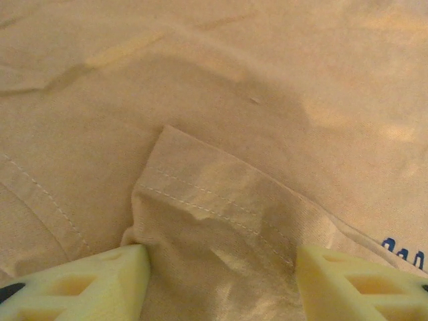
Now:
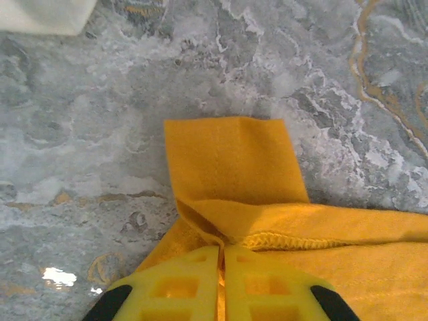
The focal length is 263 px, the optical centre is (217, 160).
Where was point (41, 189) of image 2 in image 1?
out of view
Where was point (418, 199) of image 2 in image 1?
out of view
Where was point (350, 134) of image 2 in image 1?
out of view
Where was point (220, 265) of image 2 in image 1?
on the gripper
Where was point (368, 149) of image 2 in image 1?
out of view
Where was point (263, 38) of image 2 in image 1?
out of view
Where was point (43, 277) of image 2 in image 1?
out of view
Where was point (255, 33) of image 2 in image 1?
out of view
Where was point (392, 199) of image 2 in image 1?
out of view
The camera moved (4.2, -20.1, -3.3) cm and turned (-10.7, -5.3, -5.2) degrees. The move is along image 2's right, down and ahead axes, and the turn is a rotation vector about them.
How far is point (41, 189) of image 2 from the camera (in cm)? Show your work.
In image 1: out of view, so can't triangulate
Estimated depth: about 8.2 cm
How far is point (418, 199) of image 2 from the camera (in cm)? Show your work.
In image 1: out of view, so can't triangulate
Estimated depth: about 10.4 cm
